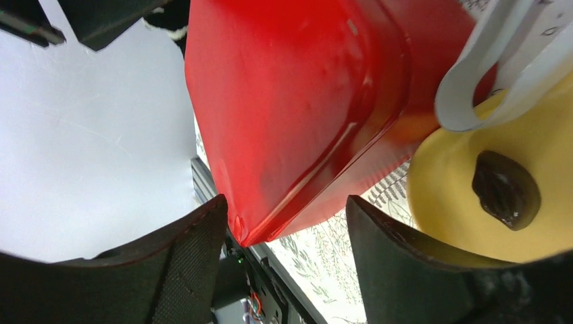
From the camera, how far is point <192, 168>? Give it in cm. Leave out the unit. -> 63.4
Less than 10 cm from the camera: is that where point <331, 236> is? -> nope
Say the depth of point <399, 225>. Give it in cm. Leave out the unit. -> 10.1
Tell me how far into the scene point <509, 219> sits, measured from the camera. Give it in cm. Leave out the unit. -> 11.2
